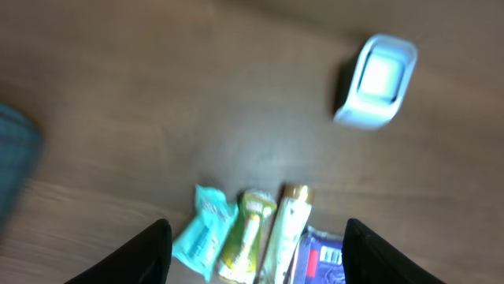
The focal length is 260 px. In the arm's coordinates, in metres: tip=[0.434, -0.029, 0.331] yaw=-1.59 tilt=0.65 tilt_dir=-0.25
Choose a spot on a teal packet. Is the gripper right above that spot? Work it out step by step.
Teal packet: pixel (198, 244)
Where the gripper would land: (218, 197)
Offset right in the image ≈ -0.028 m
Offset up in the image ≈ -0.070 m
Image right, in the arm's axes = (cos(yaw), sin(yaw)) = (cos(-1.59), sin(-1.59)) = (-0.019, -1.000)
Image up, in the arm's axes = (-sin(yaw), cos(yaw)) = (1.000, -0.019)
Move = offset right × image right + offset up × image up = -0.028 × (-0.019, -1.000) + (-0.070) × (1.000, -0.019) = (-0.069, 0.029) m
Goal = tip + move = (0.434, -0.029) + (-0.069, 0.029) = (0.365, 0.000) m
Length of the move = √((-0.069)² + 0.029²) = 0.075 m
Lined up (within 0.02 m)? 0.075 ≥ 0.02, so no
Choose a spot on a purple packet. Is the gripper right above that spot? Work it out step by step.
Purple packet: pixel (317, 261)
Where the gripper would land: (218, 197)
Offset right in the image ≈ 0.145 m
Offset up in the image ≈ -0.090 m
Image right, in the arm's axes = (cos(yaw), sin(yaw)) = (cos(-1.59), sin(-1.59)) = (-0.019, -1.000)
Image up, in the arm's axes = (-sin(yaw), cos(yaw)) = (1.000, -0.019)
Move = offset right × image right + offset up × image up = 0.145 × (-0.019, -1.000) + (-0.090) × (1.000, -0.019) = (-0.093, -0.143) m
Goal = tip + move = (0.434, -0.029) + (-0.093, -0.143) = (0.341, -0.172) m
Length of the move = √((-0.093)² + (-0.143)²) = 0.171 m
Lined up (within 0.02 m)? 0.171 ≥ 0.02, so no
